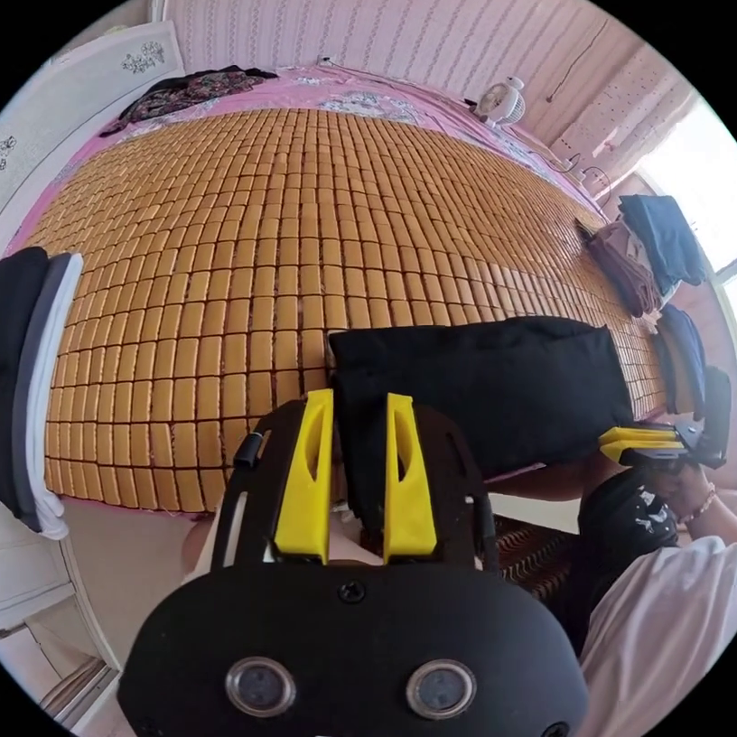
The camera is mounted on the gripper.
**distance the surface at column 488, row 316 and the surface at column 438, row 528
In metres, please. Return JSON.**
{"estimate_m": 0.297}

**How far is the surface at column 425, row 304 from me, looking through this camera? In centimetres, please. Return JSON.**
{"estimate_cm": 28.0}

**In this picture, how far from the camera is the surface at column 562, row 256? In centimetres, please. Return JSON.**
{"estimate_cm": 43.6}

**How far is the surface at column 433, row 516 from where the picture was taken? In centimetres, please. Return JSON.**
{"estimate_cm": 6.4}

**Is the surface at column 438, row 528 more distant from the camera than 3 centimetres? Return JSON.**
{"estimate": true}

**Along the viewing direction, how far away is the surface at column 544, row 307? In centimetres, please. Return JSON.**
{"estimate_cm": 34.8}

